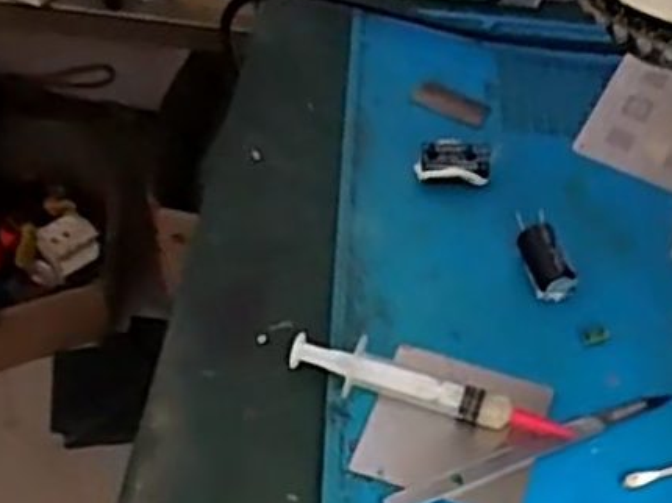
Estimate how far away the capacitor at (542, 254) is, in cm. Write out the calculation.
Opposite edges: (525, 222), (564, 301)
Physical span ~ 4.0 cm
Apparent span = sqrt((564 - 525)**2 + (301 - 222)**2) = 88 px
Focal length ~ 1050 px
Distance = focal length * physical span / apparent span = 1050 * 4.0 / 88 = 47.7 cm
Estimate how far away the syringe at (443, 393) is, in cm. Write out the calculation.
Opposite edges: (289, 350), (568, 436)
Physical span ~ 11.7 cm
Apparent span = sqrt((568 - 289)**2 + (436 - 350)**2) = 292 px
Distance = focal length * physical span / apparent span = 1050 * 11.7 / 292 = 42.1 cm
